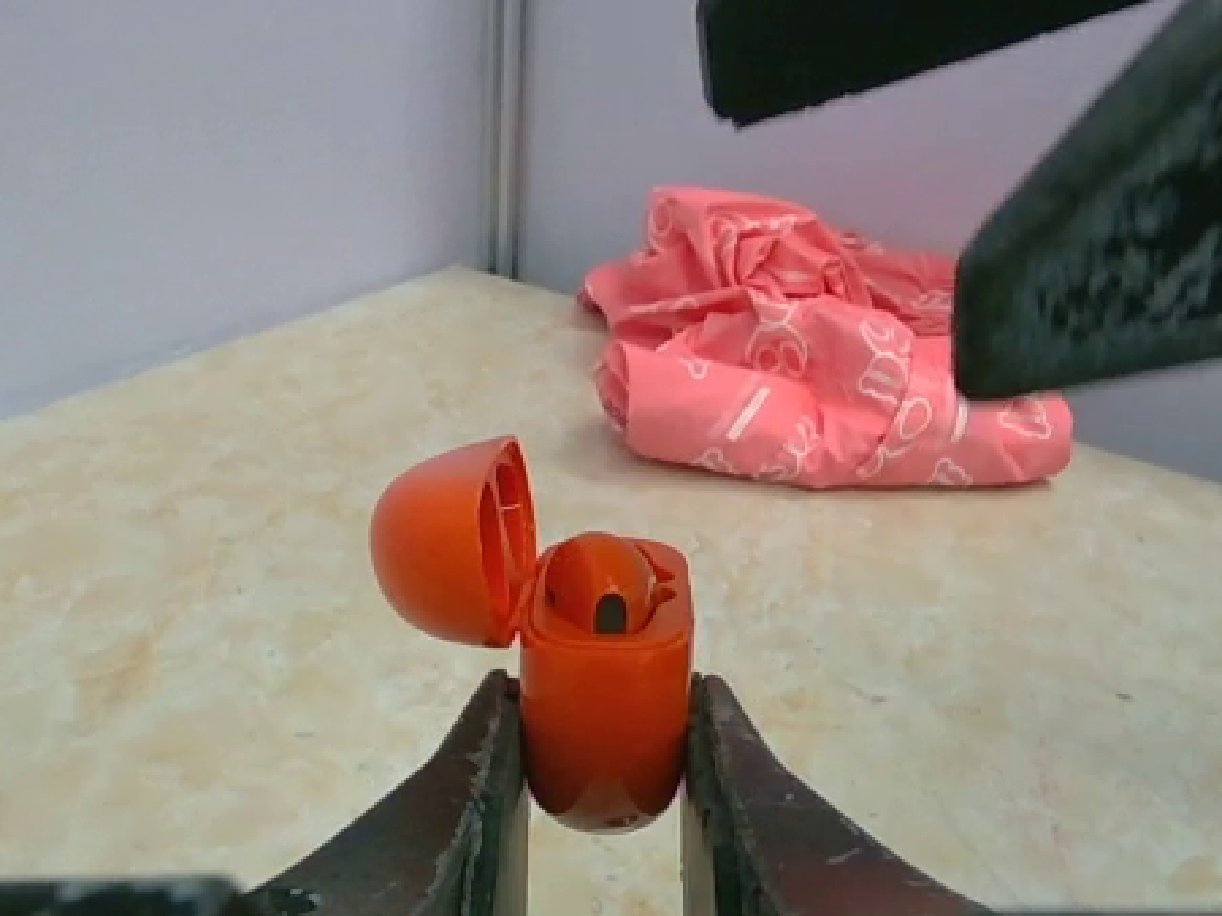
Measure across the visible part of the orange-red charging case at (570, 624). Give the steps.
True span ≈ 4.8 cm
Edge pixels: (444, 454), (681, 774)
Apparent span = √((681 − 444)² + (774 − 454)²) = 398 px
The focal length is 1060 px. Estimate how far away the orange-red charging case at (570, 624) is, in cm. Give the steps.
Distance from the camera = focal length × true span ÷ apparent span = 1060 × 4.8 ÷ 398 = 12.8 cm
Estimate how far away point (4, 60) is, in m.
0.57
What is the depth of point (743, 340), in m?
0.66
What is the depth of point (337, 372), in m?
0.72
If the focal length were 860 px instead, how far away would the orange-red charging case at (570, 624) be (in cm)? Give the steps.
Distance from the camera = focal length × true span ÷ apparent span = 860 × 4.8 ÷ 398 = 10.4 cm
